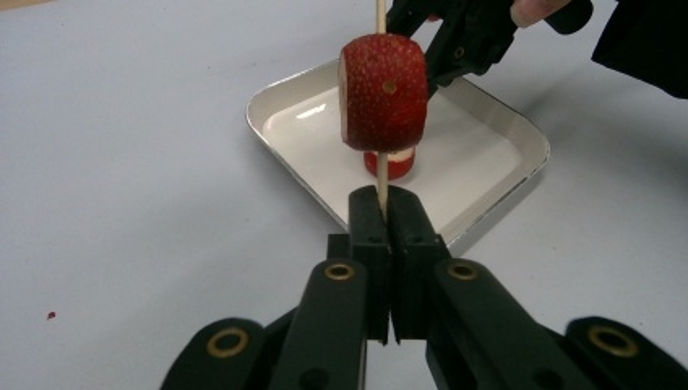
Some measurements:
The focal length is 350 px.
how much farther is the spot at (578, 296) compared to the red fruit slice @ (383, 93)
9.1 centimeters
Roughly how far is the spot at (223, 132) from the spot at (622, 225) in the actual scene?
25.0 centimeters
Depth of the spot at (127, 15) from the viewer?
30.3 centimeters
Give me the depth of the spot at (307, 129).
23.1 centimeters
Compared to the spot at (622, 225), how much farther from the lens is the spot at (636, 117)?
6.8 centimeters
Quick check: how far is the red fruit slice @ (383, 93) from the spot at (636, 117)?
29.3 centimeters
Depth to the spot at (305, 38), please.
30.5 centimeters
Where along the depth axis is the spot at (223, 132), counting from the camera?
22.6 centimeters
